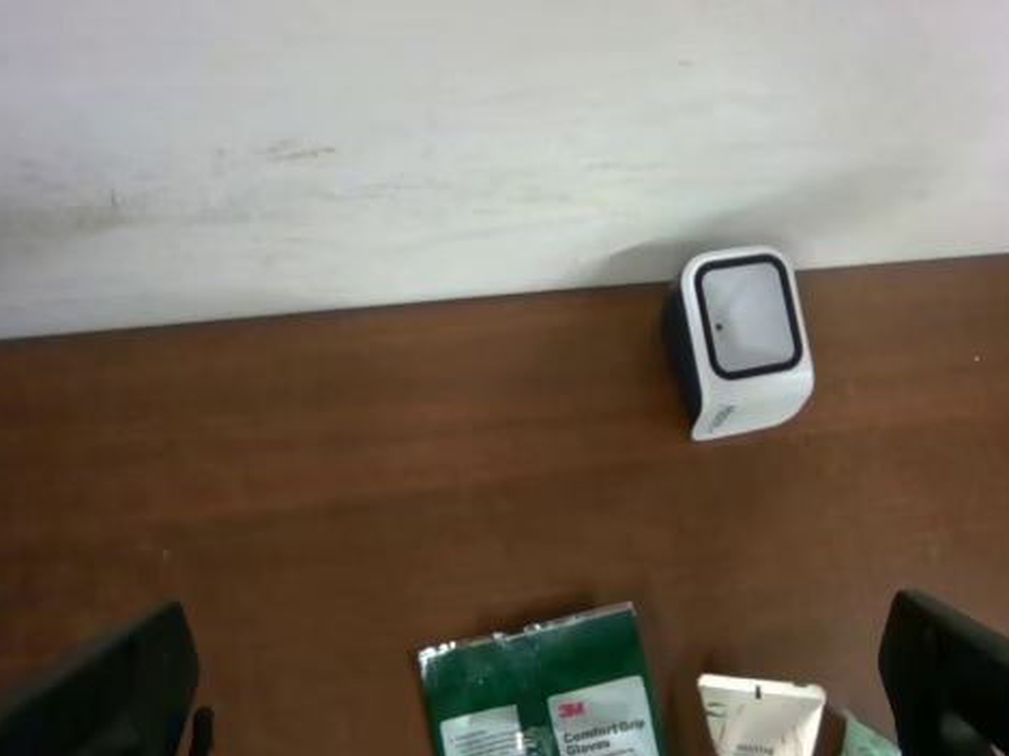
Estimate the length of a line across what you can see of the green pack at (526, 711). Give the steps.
True size ≈ 13.9 cm
Endpoints: (433, 730), (650, 687)
Size in the image = √((650 - 433)² + (730 - 687)²) = 221 px
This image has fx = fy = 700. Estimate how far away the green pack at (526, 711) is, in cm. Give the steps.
Depth = focal length · true size / size in the image = 700 · 13.9 / 221 = 44.0 cm
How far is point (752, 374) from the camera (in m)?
0.49
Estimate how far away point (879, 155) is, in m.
0.48
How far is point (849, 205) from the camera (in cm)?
53.5
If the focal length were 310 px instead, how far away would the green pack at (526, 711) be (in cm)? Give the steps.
Depth = focal length · true size / size in the image = 310 · 13.9 / 221 = 19.5 cm
